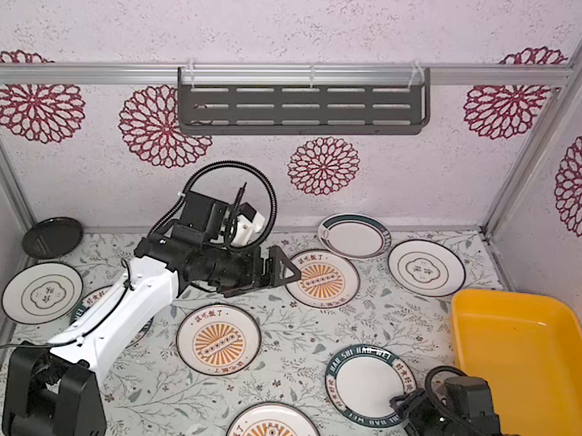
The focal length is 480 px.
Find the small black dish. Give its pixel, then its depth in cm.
(54, 238), 121.6 cm
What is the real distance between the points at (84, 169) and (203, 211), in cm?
58.7
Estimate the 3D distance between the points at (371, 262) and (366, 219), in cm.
13.9
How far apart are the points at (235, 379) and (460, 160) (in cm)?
73.6
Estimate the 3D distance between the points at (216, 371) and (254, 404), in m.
0.102
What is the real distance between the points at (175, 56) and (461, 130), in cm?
64.5
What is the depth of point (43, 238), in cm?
128.6
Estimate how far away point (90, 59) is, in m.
0.942
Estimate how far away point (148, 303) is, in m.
0.583
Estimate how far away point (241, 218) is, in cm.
78.9
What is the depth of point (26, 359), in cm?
49.1
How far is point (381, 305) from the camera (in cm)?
110.4
